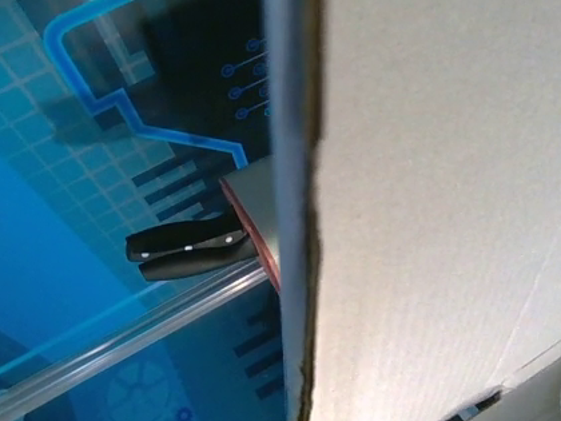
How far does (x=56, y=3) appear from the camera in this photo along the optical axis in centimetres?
51.4

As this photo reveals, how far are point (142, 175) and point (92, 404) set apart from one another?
0.445m

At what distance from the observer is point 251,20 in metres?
0.622

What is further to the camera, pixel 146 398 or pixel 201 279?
pixel 201 279

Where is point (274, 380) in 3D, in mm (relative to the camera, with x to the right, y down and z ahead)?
(-10, 285, 858)

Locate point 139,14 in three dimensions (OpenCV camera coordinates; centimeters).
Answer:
(-14.5, -20.1, 55.7)

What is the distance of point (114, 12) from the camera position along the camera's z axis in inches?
21.45

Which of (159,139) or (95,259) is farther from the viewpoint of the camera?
(95,259)

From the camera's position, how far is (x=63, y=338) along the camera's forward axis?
87.5 cm

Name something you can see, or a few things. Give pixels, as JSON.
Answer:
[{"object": "upright wall", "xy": [461, 134]}]

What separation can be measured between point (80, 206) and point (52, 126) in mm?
132

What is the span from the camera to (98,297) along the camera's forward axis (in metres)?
0.844

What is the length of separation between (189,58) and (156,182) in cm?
18.9

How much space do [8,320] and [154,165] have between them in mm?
340

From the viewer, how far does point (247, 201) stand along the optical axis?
0.511 metres

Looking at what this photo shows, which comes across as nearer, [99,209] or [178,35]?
[178,35]

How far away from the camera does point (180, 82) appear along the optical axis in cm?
63.8

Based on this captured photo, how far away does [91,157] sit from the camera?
65.3 cm
